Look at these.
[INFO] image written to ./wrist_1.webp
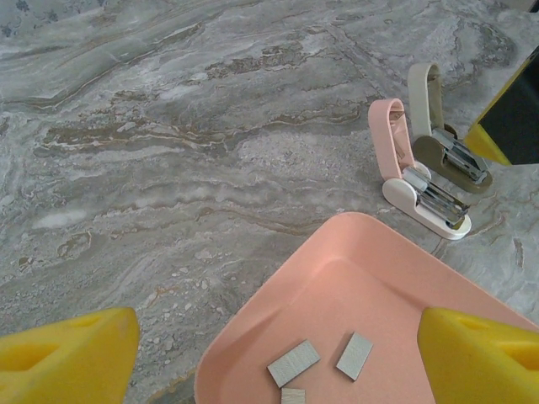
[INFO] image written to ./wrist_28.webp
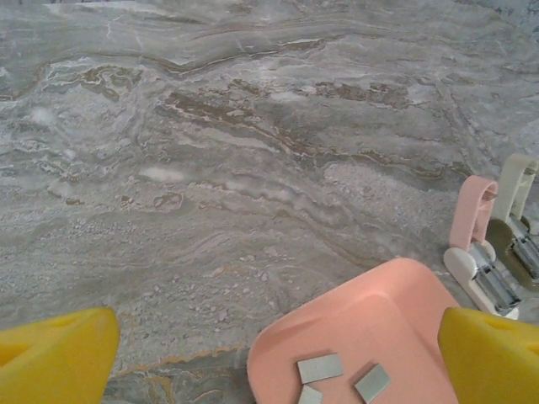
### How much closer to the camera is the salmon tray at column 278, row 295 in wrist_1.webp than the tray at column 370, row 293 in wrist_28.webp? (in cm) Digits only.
4.8

